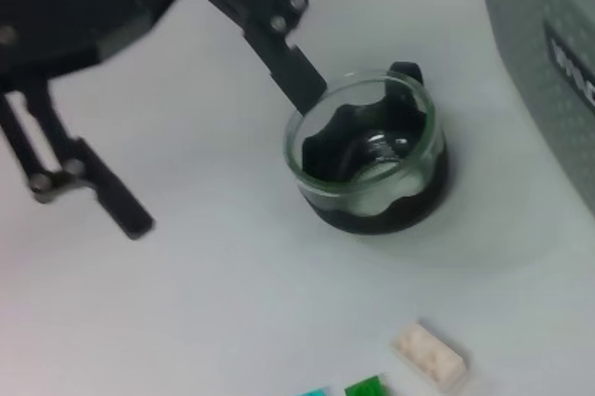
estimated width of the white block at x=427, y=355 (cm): 1.6
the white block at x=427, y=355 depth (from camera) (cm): 37.3
